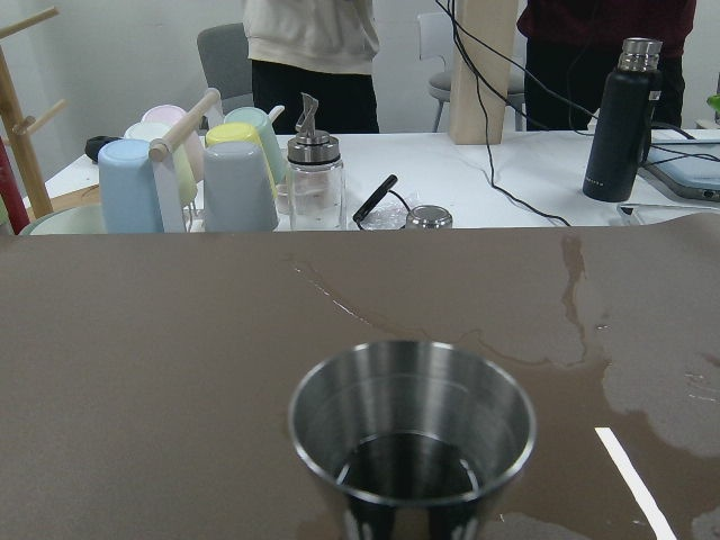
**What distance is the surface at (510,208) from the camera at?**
The depth of the surface at (510,208) is 77.9 cm.

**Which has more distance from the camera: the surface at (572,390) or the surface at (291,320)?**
Of the surface at (291,320) and the surface at (572,390), the one with the larger depth is the surface at (291,320).

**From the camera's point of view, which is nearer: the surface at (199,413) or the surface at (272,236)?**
Weighing the surface at (199,413) against the surface at (272,236) for camera distance, the nearer is the surface at (199,413).

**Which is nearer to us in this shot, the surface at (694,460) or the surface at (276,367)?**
The surface at (694,460) and the surface at (276,367) differ in depth, and the closer of them is the surface at (694,460).

